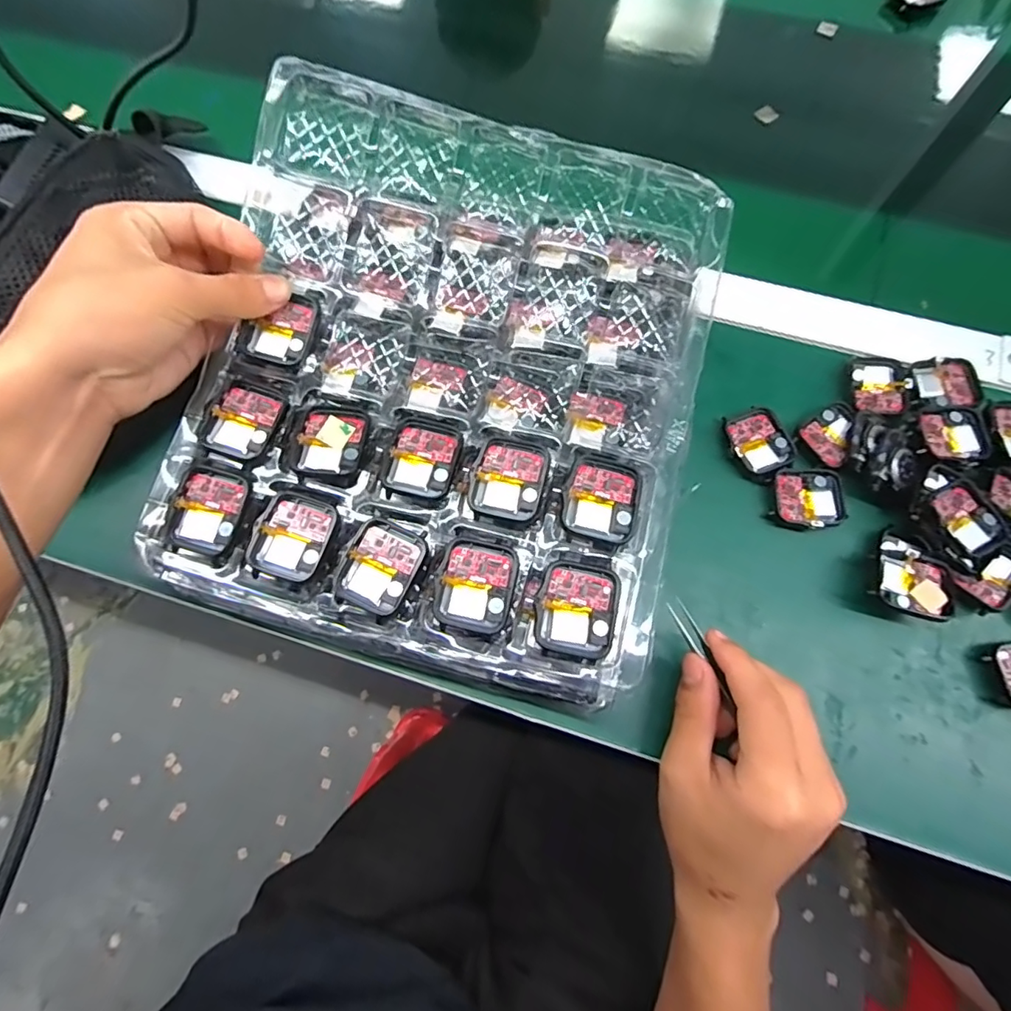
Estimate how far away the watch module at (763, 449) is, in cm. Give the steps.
Opposite edges: (725, 418), (768, 481)
Real span ~ 5.0 cm
Apparent span = sqrt((768 - 725)**2 + (481 - 418)**2) = 76 px
Focal length ~ 520 px
Depth = focal length * real span / apparent span = 520 * 5.0 / 76 = 34.2 cm
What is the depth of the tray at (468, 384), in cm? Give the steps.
Opposite edges: (526, 127), (373, 657)
Real span ~ 29.8 cm
Apparent span = sqrt((526 - 373)**2 + (657 - 127)**2) = 552 px
Depth = focal length * real span / apparent span = 520 * 29.8 / 552 = 28.1 cm
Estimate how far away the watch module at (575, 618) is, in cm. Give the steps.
Opposite edges: (575, 566), (575, 657)
Real span ~ 4.3 cm
Apparent span = 657 - 566 = 91 px
Depth = focal length * real span / apparent span = 520 * 4.3 / 91 = 24.6 cm
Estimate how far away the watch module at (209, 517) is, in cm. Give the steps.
Opposite edges: (220, 471), (194, 552)
Real span ~ 4.4 cm
Apparent span = sqrt((220 - 194)**2 + (552 - 471)**2) = 85 px
Depth = focal length * real span / apparent span = 520 * 4.4 / 85 = 26.9 cm
